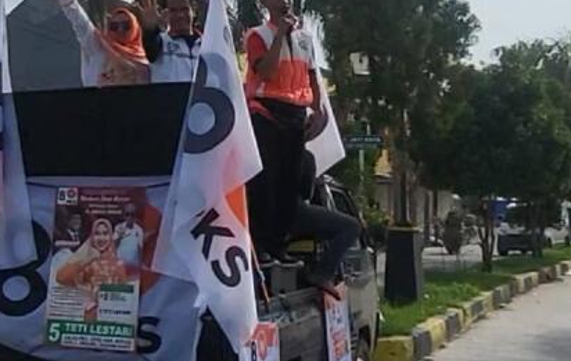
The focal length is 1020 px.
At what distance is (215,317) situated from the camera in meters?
4.78

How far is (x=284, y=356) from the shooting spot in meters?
5.44

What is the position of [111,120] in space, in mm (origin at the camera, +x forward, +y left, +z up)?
(5265, 904, 314)

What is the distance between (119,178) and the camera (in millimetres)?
5197

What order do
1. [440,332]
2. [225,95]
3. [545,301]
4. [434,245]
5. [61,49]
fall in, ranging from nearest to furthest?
1. [225,95]
2. [440,332]
3. [545,301]
4. [61,49]
5. [434,245]

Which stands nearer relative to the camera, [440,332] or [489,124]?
[440,332]

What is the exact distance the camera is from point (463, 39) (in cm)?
1969

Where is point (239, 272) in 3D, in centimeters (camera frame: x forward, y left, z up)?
(481, 22, -44)

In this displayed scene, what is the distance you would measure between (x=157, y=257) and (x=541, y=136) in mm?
16179

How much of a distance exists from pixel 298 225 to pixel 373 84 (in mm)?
12864

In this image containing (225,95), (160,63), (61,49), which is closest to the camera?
(225,95)

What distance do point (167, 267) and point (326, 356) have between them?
5.61 feet

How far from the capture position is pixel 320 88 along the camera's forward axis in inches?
261

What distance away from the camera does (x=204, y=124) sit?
484cm

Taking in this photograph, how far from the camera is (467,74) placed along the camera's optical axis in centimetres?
2062

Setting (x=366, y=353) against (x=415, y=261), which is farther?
(x=415, y=261)

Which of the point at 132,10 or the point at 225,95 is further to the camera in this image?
the point at 132,10

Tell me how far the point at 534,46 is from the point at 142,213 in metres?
29.8

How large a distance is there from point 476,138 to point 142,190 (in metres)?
15.6

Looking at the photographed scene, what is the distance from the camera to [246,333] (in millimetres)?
4818

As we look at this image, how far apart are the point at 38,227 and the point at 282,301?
4.51ft

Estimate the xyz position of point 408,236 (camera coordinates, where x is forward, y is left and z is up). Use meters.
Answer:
(13.40, -1.60, -0.74)

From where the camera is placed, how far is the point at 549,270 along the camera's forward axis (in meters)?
24.0
